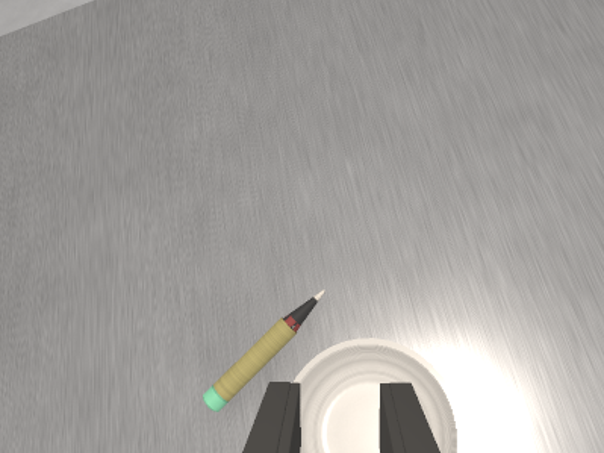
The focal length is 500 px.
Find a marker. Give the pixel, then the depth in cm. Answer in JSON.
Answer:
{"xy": [258, 356], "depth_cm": 26.3}

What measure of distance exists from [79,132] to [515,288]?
32.5 cm

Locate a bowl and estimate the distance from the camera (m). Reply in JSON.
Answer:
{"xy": [353, 424], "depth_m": 0.244}

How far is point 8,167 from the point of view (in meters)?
0.391

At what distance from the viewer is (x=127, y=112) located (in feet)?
1.236

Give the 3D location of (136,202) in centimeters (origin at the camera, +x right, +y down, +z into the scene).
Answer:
(-11.1, -1.6, 34.2)

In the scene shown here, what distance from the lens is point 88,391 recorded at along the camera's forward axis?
29.8 cm

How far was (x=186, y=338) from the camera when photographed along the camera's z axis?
11.52 inches

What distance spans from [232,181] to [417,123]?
0.123m

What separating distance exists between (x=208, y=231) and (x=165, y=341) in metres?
0.071

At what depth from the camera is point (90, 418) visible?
292 mm

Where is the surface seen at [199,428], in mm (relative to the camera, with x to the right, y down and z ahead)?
(-55, 109, 271)

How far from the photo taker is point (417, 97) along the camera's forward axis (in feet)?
1.013

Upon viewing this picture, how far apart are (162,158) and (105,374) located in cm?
14.5

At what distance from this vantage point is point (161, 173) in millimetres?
345

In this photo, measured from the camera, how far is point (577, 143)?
0.268 m
